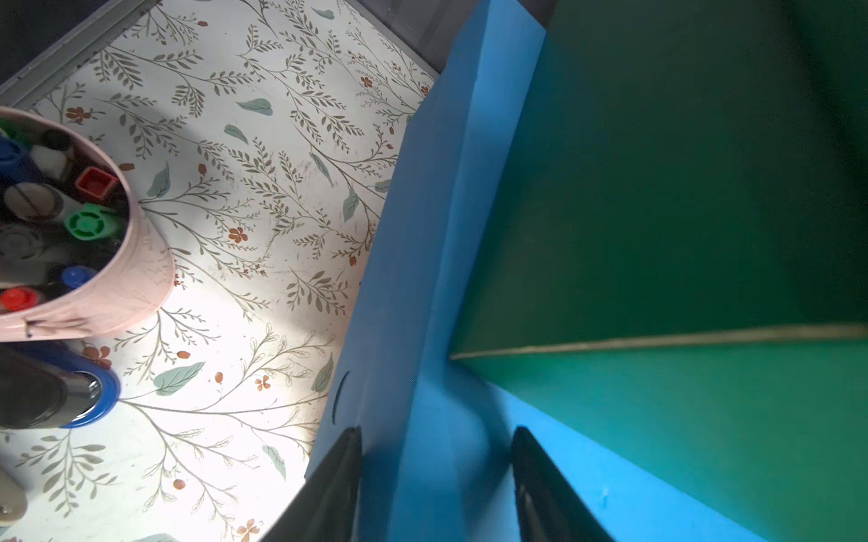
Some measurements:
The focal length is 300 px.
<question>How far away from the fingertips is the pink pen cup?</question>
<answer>202 mm</answer>
